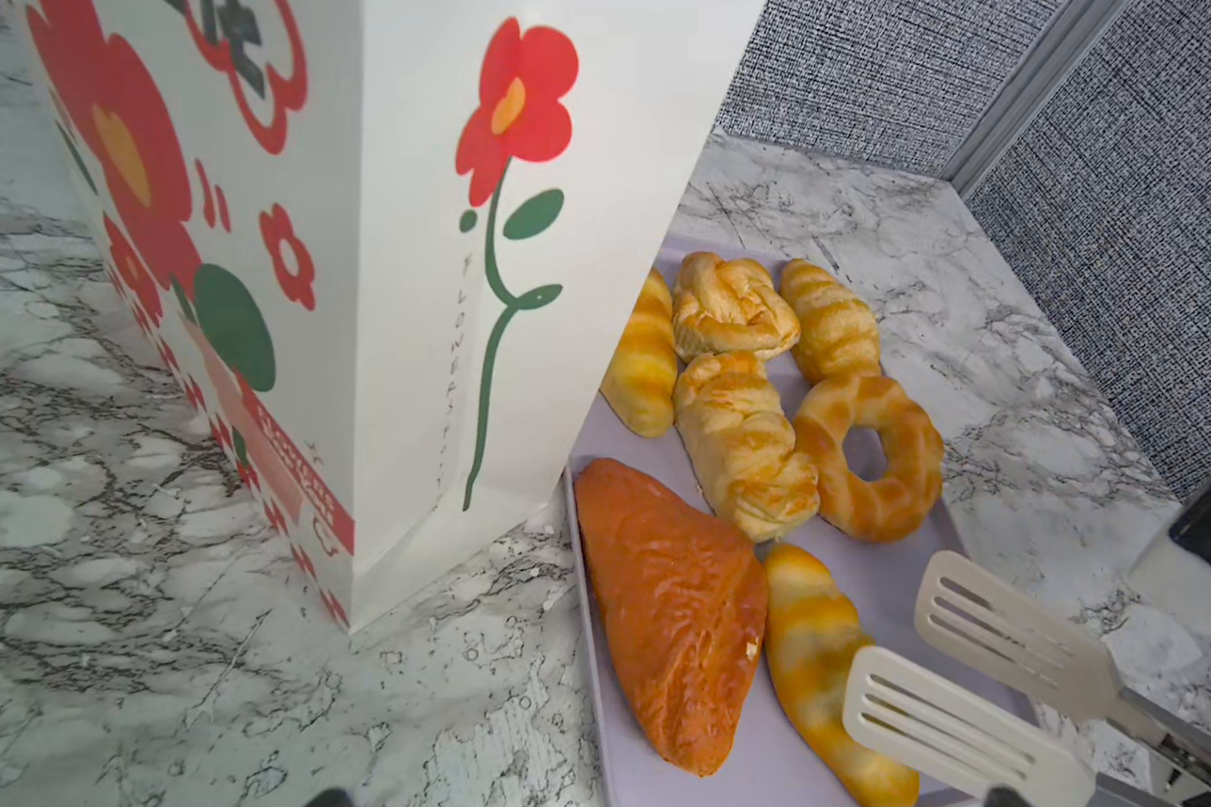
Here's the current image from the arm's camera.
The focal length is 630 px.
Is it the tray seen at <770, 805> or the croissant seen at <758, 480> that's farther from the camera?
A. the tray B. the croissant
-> B
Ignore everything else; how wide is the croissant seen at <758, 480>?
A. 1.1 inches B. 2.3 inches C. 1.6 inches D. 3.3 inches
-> B
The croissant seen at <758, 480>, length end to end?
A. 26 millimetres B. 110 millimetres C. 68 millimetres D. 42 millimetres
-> B
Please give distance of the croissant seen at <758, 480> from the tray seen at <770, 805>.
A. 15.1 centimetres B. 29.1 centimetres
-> A
